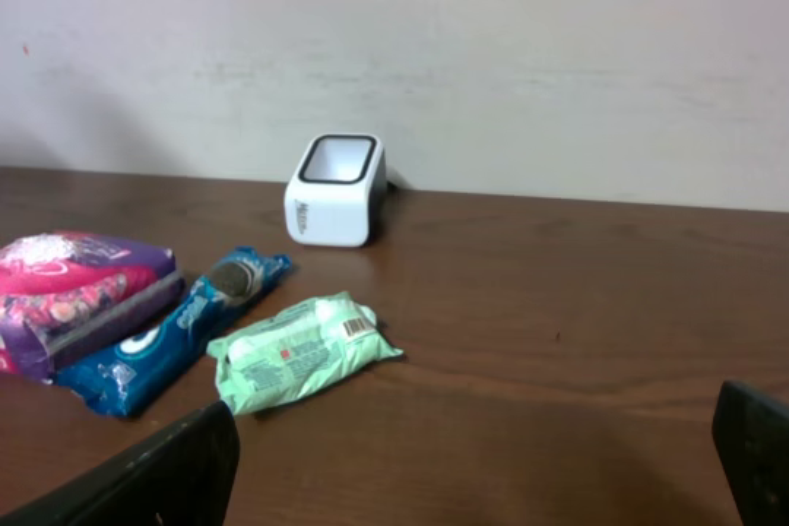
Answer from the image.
(1) Tell me the name of whichever is closer to the gripper's fingertips, the white scanner located at 336,190 or the blue packet located at 122,377.
Solution: the blue packet
(2) Which direction, right or left, gets the red-and-purple pack located at 89,284 over to the white scanner located at 336,190?
Solution: right
(3) Judging by the image, which way, down or up, should the white scanner located at 336,190 go to reach the red-and-purple pack located at 89,284?
Solution: down
